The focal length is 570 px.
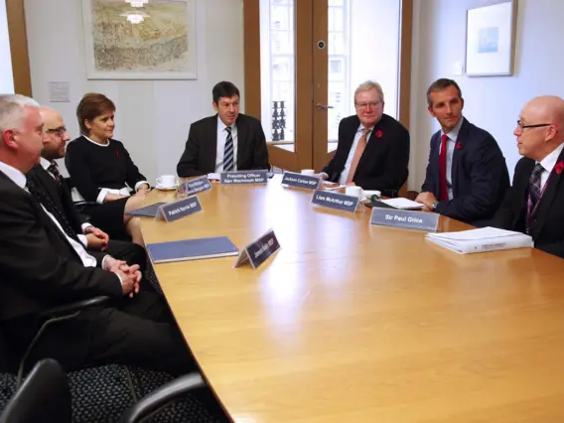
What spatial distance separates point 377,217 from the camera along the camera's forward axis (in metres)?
2.44

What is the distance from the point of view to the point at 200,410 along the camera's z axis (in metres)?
2.28

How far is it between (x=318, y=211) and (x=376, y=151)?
1.22 m

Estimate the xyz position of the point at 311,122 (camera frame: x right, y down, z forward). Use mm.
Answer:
(307, -929, 5927)

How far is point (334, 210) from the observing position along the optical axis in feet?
9.05

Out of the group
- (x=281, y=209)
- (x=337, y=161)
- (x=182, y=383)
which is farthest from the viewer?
(x=337, y=161)

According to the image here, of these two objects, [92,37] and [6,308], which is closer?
[6,308]

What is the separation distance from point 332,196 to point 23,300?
4.94 feet

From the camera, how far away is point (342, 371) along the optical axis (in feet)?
3.77

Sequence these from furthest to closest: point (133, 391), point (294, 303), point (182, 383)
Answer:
point (133, 391) → point (294, 303) → point (182, 383)

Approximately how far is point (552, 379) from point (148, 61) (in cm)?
492

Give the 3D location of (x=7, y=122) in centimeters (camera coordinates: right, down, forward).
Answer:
(-92, -30, 191)

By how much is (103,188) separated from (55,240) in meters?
1.71

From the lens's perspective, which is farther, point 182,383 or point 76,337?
point 76,337

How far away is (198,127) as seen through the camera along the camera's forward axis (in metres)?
4.09

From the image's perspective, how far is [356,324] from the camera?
4.57 feet

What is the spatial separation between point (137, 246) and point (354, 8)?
4029 millimetres

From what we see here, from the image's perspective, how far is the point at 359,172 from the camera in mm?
3812

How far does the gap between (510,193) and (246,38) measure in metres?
3.56

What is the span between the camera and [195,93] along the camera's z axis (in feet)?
18.2

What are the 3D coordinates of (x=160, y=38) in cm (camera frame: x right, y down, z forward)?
(-114, -162, 533)

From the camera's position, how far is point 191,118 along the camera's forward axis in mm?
5598

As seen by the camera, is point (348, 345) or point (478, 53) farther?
point (478, 53)
